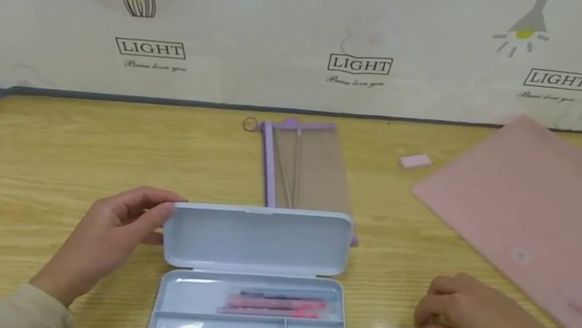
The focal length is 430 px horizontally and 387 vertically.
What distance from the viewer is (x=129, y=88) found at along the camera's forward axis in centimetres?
65.7

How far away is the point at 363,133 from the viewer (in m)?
0.67

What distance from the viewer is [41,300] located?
363 mm

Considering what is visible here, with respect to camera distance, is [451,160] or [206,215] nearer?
[206,215]

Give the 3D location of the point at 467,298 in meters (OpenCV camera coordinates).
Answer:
(0.164, 0.139, 0.410)

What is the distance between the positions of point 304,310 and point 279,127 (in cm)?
30.1

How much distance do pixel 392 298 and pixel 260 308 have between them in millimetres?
152

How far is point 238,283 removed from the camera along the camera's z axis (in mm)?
487

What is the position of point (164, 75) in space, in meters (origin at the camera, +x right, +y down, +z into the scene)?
(-0.187, -0.145, 0.633)

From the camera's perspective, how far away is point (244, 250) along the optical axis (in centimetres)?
47.9

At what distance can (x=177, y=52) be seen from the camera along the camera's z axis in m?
0.59

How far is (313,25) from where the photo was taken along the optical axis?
55.5 cm

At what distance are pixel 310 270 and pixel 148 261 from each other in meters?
0.19

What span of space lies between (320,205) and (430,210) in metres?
0.15

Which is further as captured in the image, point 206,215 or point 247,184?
point 247,184

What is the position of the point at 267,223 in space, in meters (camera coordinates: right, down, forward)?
(-0.025, 0.070, 0.461)

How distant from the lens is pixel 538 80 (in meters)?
0.62

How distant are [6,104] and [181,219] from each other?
41.1 cm

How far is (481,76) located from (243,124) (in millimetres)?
361

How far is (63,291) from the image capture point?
0.37 m
